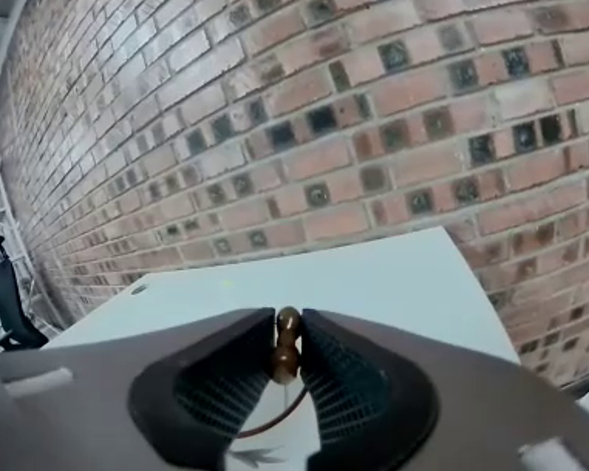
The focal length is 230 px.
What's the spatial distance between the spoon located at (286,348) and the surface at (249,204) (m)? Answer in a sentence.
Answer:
Measured in 3D, the distance from the spoon located at (286,348) to the surface at (249,204) is 0.386 meters.
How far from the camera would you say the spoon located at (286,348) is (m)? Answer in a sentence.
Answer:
From the lens, the spoon located at (286,348) is about 0.106 meters away.
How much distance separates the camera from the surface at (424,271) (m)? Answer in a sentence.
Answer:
Relative to the camera, the surface at (424,271) sits at a depth of 0.292 meters.
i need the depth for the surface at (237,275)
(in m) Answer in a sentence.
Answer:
Relative to the camera, the surface at (237,275) sits at a depth of 0.484 meters.
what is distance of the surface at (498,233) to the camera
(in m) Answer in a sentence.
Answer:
The surface at (498,233) lies at roughly 0.339 meters from the camera.
